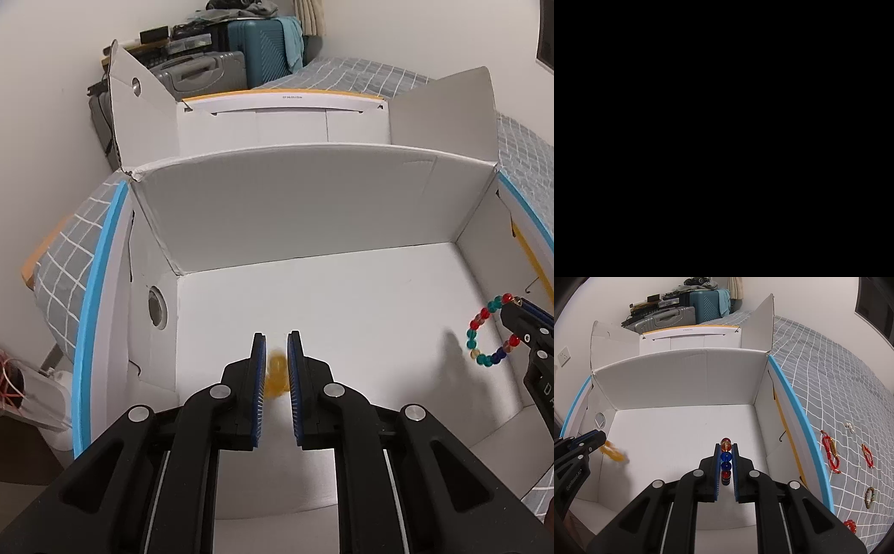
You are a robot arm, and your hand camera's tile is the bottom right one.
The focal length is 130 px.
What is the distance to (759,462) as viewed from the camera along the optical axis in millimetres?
199

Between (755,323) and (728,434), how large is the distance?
0.806 ft

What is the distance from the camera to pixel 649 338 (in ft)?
1.05

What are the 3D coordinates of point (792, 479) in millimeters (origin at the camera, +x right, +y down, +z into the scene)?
(76, 74, 127)

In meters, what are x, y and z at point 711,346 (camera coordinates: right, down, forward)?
(-0.051, -0.214, 0.365)

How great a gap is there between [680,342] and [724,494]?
414 mm

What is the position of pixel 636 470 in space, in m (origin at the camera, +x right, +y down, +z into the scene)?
(-0.156, 0.092, 0.169)

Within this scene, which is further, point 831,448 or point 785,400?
point 831,448

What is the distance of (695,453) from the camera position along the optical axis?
0.20m

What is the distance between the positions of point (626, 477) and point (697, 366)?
22.6 cm

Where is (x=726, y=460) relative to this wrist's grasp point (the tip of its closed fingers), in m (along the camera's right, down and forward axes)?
(-0.003, 0.002, -0.020)

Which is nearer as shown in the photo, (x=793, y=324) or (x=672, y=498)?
(x=672, y=498)

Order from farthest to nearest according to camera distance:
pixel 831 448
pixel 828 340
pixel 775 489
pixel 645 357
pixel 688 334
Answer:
pixel 828 340 > pixel 688 334 > pixel 831 448 > pixel 645 357 > pixel 775 489

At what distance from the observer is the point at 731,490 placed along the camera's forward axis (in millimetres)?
171

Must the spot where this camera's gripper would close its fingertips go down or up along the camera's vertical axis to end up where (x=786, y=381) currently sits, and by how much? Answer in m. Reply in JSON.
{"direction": "up", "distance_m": 0.078}

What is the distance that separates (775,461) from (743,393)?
0.14 metres

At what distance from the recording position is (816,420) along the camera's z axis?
10.15 inches

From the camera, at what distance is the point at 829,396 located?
13.09 inches

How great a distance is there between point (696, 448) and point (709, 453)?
0.02 m

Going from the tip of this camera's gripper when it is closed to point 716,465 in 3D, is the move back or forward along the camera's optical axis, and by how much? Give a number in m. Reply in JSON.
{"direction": "back", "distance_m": 0.039}

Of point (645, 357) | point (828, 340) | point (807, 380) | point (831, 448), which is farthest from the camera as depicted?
point (828, 340)

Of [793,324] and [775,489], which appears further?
[793,324]

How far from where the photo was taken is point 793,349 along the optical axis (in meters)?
0.54

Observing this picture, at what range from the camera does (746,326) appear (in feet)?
1.01

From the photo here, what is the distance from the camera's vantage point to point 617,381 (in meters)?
0.17

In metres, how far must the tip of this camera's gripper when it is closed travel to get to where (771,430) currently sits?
0.09

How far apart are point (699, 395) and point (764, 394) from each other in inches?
4.58
